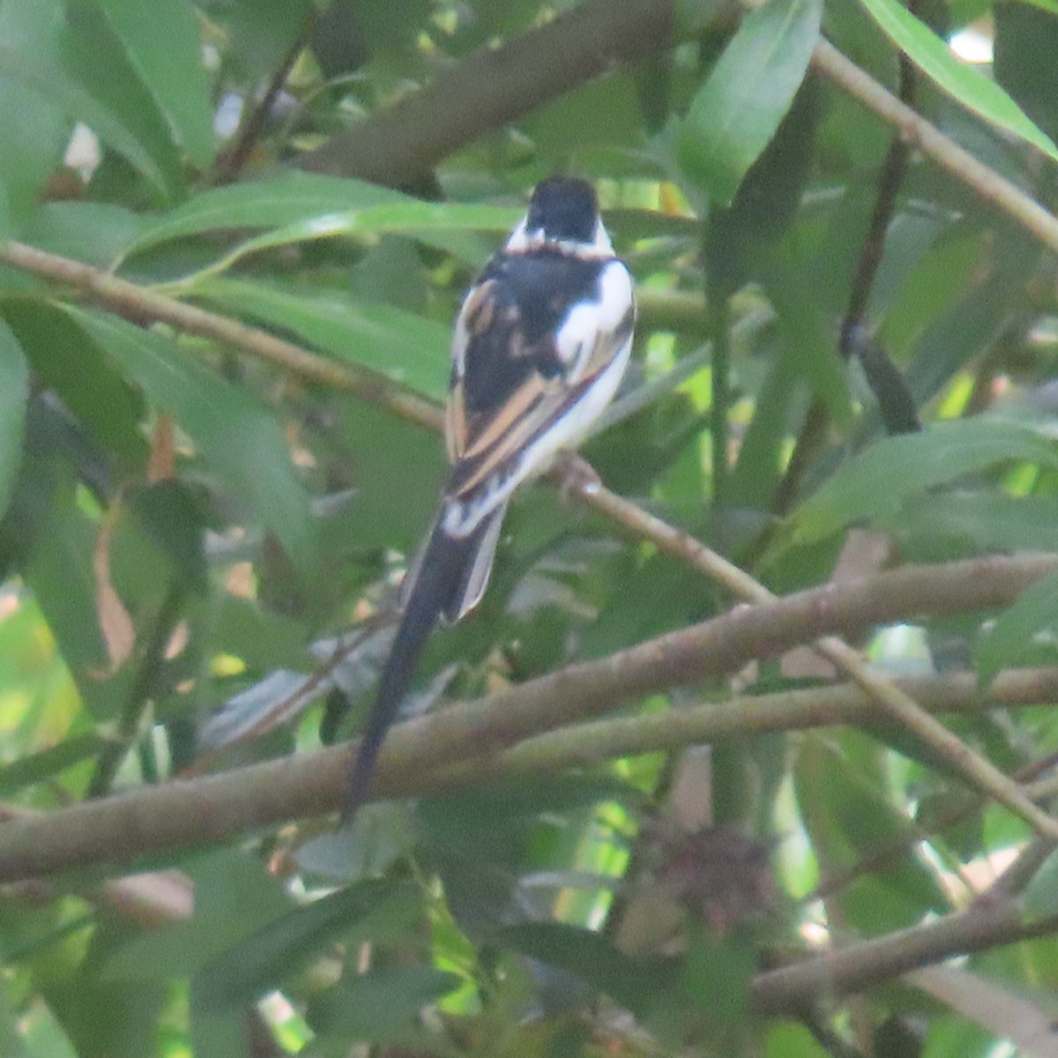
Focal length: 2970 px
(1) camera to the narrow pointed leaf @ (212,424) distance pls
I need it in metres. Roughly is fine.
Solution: Somewhere near 0.73 metres.
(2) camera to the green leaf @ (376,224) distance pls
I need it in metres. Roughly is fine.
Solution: Somewhere near 0.67 metres.
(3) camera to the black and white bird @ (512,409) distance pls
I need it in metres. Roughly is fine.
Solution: Somewhere near 0.85 metres.
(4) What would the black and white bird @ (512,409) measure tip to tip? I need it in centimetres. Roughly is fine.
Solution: That's around 20 centimetres.
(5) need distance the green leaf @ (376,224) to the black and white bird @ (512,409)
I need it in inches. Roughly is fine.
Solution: I get 7 inches.
